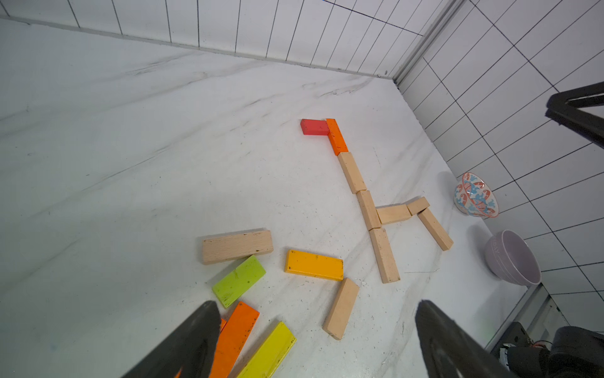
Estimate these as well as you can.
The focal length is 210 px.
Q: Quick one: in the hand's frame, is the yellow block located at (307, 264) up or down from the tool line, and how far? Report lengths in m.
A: down 0.144
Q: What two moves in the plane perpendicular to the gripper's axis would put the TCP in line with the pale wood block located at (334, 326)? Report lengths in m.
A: right 0.030; down 0.198
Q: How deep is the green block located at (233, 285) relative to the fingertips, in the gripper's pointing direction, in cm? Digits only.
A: 12.2
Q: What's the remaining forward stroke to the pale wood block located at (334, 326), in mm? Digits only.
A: 118
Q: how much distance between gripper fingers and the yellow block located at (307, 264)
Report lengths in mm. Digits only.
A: 223
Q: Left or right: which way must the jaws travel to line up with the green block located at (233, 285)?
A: left
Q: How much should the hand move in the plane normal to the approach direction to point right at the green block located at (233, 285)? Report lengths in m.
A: left 0.097; down 0.129
